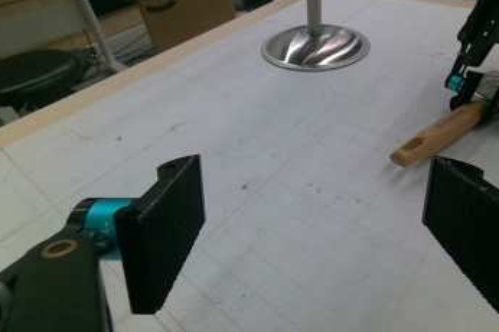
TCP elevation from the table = 10 centimetres.
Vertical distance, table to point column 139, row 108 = 0 centimetres.
